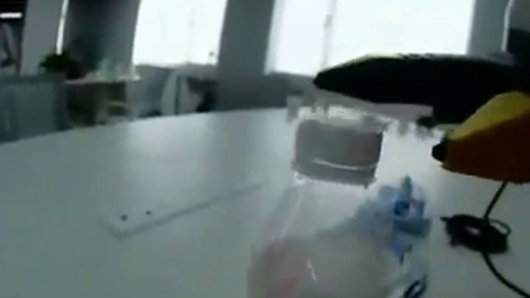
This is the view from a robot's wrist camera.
A straight line from the white cap at x=336, y=149 to the bottle at x=316, y=274 would be 4.6 centimetres long.
The real width of the white cap is roughly 2.1 centimetres.
The estimated length of the white cap is 3.0 centimetres.
